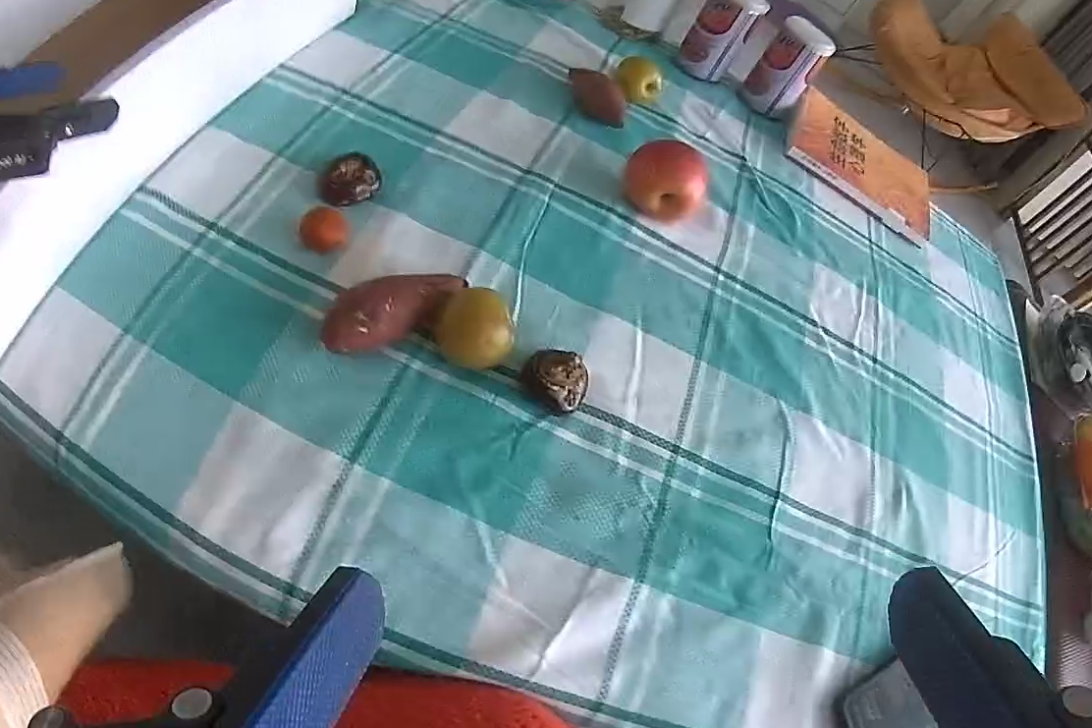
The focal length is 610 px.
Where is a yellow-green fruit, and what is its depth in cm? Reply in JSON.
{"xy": [477, 327], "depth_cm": 33.2}
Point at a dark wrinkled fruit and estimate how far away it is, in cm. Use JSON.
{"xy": [558, 378], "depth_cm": 35.6}
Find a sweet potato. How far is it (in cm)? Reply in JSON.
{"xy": [384, 309], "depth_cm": 32.0}
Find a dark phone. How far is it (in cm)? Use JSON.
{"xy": [890, 715], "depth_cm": 35.7}
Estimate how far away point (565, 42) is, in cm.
56.5
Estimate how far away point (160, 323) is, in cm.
28.5
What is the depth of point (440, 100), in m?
0.455
